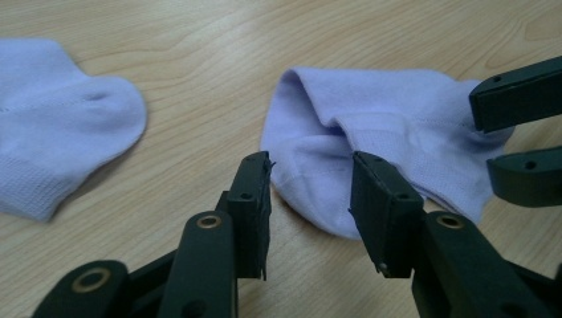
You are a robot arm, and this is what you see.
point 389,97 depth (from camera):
15 centimeters
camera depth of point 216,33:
18 centimeters
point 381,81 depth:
15 centimeters
